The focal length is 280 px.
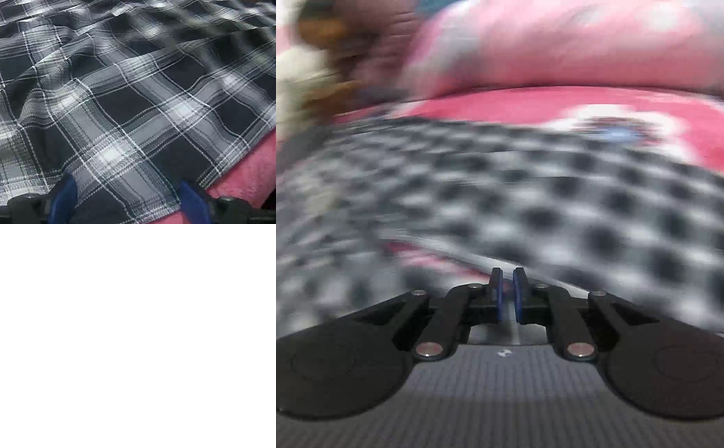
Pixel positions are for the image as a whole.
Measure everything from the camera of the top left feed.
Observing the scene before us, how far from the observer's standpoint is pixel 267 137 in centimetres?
20.9

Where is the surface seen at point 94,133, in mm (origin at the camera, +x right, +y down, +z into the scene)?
(-27, 14, 179)

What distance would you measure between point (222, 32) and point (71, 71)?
0.184 meters

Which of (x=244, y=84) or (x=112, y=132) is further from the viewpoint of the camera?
(x=244, y=84)

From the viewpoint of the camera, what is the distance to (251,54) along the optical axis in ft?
0.922

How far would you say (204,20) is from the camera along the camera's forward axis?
0.331m

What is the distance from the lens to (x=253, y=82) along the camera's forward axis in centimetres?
24.5

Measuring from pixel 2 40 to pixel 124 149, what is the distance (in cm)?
18.2

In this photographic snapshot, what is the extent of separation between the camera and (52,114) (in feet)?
0.611

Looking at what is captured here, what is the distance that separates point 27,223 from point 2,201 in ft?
0.222

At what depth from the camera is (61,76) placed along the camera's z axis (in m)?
0.219

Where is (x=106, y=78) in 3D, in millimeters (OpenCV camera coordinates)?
(-24, -26, 221)

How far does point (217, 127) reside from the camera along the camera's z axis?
7.70 inches

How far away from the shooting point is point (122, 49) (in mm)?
257

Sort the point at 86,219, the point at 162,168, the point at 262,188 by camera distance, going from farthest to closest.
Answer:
the point at 262,188, the point at 162,168, the point at 86,219

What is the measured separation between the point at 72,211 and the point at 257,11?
1.295 ft

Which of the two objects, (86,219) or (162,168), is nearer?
(86,219)
